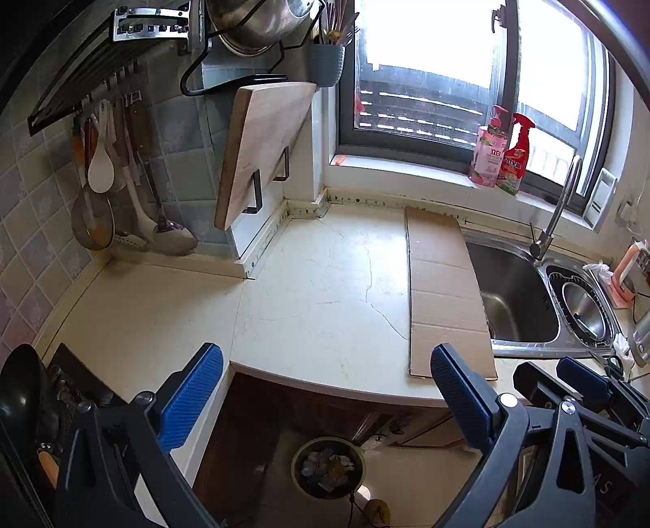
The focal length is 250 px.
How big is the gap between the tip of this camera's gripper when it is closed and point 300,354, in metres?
0.276

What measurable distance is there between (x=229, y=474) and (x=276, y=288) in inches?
18.65

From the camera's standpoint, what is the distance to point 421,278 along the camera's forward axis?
49.5 centimetres

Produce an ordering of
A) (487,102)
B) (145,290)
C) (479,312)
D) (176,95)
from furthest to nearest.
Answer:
(487,102)
(145,290)
(479,312)
(176,95)

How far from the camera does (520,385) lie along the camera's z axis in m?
0.105

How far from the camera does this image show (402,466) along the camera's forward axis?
2.542ft

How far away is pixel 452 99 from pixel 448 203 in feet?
1.199

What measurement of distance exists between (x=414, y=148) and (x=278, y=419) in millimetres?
1048

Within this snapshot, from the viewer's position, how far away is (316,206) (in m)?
0.663

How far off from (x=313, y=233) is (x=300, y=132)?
259 mm

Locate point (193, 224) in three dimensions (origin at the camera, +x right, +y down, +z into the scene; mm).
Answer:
(-259, -102, 446)

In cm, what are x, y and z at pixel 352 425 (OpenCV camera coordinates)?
(7.1, 37.0, 53.8)

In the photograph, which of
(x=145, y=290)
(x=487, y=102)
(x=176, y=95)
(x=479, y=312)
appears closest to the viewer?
(x=176, y=95)

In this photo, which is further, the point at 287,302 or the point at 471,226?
the point at 471,226

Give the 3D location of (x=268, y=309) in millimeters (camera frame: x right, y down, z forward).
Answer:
(-101, 63, 454)

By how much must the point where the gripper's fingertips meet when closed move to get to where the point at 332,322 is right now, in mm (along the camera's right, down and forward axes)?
(16, 48, 302)

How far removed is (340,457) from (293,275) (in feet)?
2.368

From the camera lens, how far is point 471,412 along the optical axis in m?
0.068

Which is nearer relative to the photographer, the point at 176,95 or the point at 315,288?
the point at 176,95

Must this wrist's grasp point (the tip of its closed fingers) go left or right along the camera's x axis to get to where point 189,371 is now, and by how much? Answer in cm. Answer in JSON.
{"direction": "left", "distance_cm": 5.4}

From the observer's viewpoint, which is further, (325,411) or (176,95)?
(325,411)

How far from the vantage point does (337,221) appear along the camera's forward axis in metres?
0.663

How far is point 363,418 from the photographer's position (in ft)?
1.527

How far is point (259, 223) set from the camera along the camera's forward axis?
56.2cm

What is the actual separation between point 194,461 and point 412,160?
0.929m

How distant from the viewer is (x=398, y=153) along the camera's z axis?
71.5cm

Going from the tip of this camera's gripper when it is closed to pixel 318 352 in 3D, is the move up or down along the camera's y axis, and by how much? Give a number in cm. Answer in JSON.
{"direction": "down", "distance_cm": 8.9}
